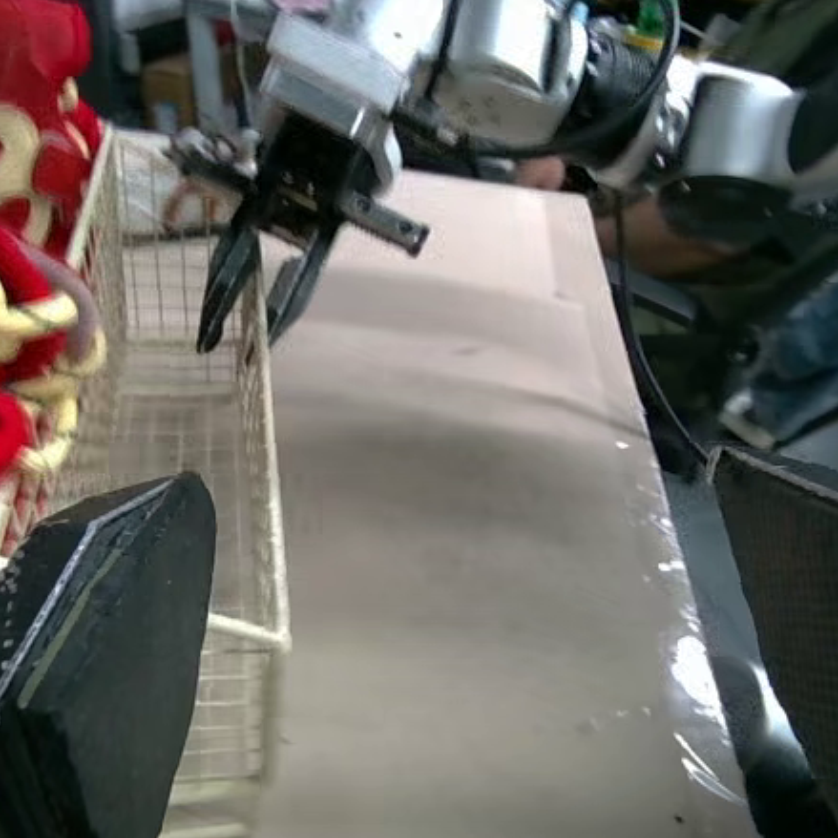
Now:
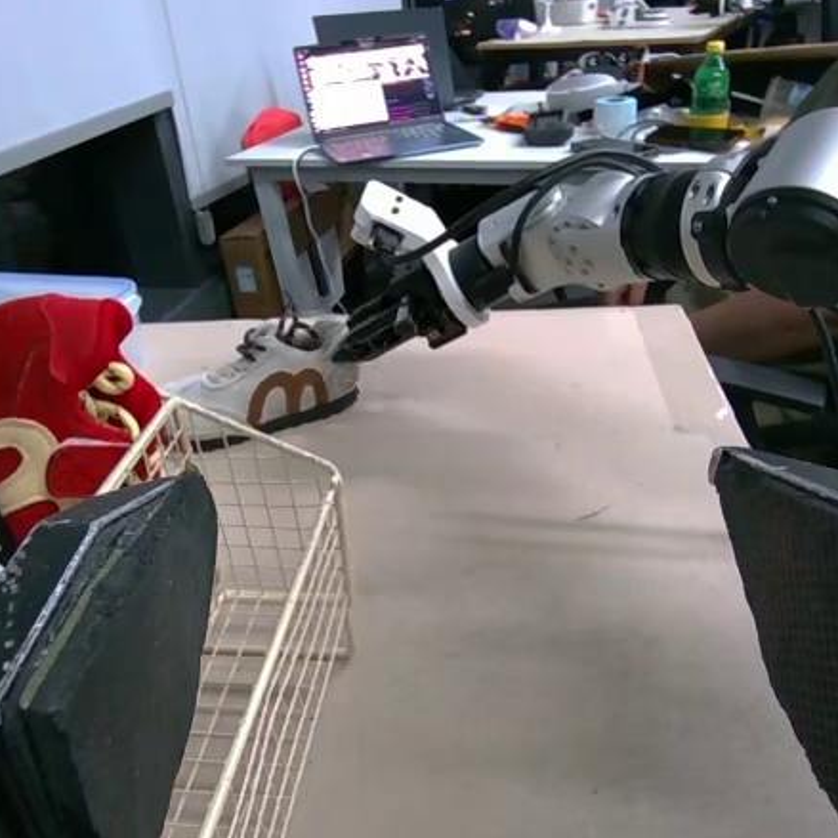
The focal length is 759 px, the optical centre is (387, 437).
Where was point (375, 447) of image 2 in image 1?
hidden
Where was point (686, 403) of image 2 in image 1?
[578, 274]
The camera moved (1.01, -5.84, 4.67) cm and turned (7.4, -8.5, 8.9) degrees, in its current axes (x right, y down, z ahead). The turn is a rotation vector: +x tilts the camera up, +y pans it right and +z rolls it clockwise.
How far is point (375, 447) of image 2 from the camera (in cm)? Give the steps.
Match in image 1: hidden, so can't triangulate
Estimated depth ≈ 54.1 cm
